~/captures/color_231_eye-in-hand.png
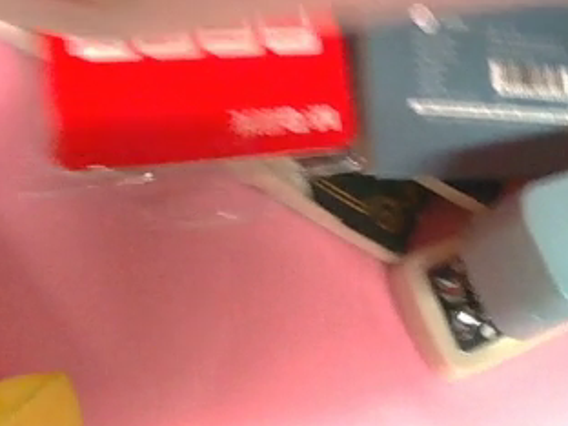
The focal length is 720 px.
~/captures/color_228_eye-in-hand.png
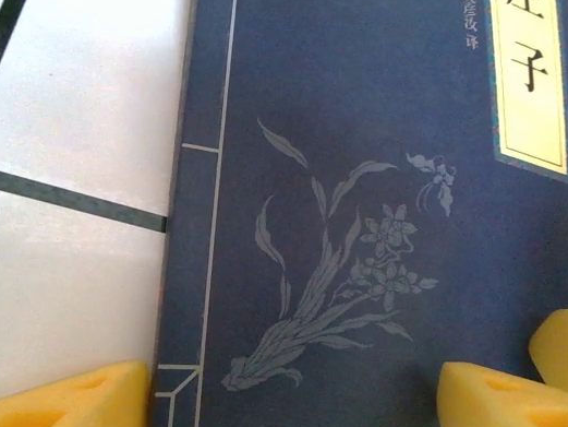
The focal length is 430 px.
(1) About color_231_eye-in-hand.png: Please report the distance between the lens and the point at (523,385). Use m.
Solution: 0.216
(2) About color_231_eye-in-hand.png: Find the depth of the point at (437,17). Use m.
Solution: 0.208
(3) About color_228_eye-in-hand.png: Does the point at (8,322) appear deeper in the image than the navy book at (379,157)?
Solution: no
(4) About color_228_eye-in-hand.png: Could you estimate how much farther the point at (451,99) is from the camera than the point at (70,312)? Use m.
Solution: 0.035
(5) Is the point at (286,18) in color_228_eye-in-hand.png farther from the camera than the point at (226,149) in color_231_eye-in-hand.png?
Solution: no
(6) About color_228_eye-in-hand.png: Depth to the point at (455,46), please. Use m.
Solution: 0.131
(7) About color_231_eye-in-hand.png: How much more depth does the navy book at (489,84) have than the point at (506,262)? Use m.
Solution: 0.036
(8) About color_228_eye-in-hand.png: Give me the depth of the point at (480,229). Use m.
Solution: 0.120
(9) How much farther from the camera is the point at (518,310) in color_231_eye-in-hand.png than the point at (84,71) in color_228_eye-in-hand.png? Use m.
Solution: 0.072
